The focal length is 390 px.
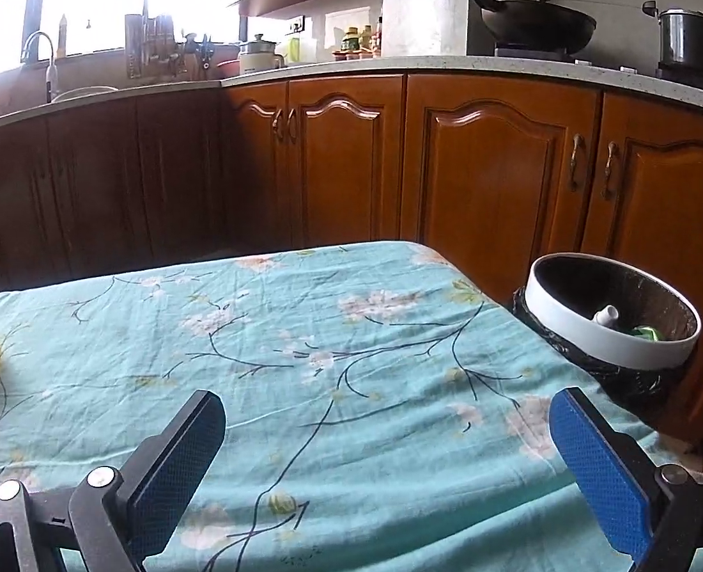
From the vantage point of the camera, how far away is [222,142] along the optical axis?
138.8 cm

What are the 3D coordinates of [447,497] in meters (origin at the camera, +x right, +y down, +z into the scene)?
(0.053, 0.124, 0.206)

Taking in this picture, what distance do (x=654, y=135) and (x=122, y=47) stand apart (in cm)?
191.1

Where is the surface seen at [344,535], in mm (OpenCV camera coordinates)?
(-6, 132, 182)

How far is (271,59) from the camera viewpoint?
4.946 feet

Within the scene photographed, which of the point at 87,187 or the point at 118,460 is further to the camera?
the point at 87,187

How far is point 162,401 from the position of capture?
0.278 meters

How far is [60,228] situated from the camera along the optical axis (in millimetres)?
1082

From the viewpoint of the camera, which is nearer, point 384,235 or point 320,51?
point 384,235

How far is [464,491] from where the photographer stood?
0.209m

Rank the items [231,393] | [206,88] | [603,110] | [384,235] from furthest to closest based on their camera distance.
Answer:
[206,88] > [384,235] > [603,110] > [231,393]

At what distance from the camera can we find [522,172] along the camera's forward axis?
683 millimetres

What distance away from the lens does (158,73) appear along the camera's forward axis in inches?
55.01

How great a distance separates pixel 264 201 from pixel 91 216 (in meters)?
0.630

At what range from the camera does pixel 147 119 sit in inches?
46.22

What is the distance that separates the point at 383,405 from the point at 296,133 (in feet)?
3.220

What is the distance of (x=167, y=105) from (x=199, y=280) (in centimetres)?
108.4

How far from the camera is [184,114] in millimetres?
1256

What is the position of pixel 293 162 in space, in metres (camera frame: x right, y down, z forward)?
(-0.178, -0.362, 1.144)

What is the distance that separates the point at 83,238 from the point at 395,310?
4.074 feet

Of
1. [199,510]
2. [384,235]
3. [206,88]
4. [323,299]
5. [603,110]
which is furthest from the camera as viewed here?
[206,88]

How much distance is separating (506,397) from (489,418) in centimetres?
2.9
